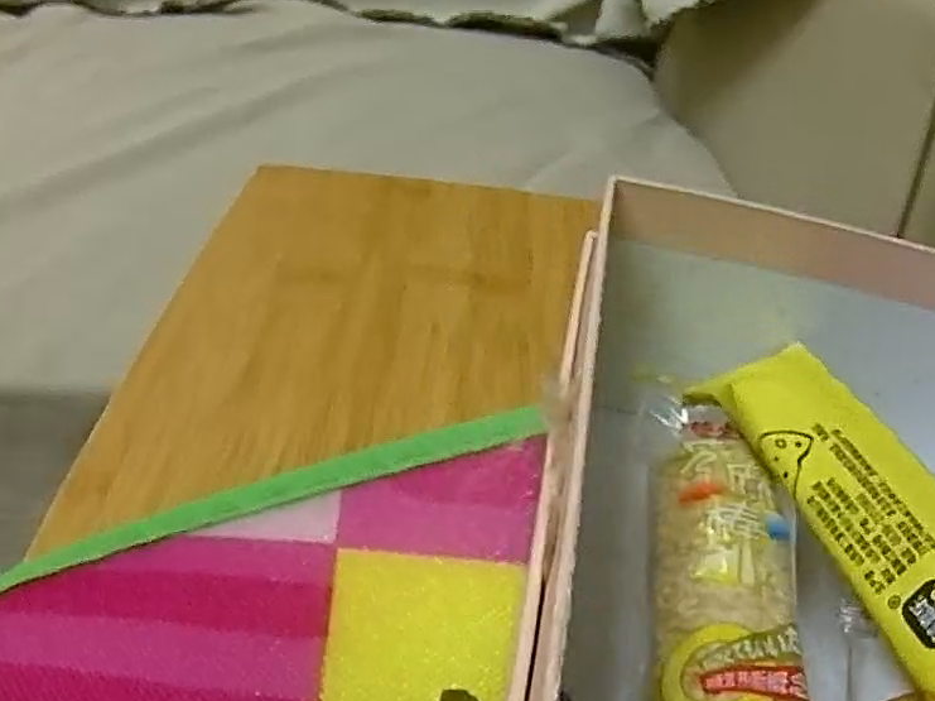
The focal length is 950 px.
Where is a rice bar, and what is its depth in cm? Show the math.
Pixel: (723, 617)
Endpoints: (652, 594), (794, 605)
Apparent span = sqrt((794 - 652)**2 + (605 - 594)**2) = 142 px
Actual span ~ 2.8 cm
Distance from the camera = focal length * actual span / apparent span = 950 * 2.8 / 142 = 18.7 cm
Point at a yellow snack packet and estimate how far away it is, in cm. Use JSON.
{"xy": [912, 566], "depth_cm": 17.8}
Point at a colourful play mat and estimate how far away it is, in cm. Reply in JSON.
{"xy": [193, 591], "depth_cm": 18.8}
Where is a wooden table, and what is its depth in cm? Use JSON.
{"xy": [345, 288], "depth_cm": 30.8}
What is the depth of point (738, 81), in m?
0.581
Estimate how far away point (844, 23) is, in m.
0.428
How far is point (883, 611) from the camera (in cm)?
17.7
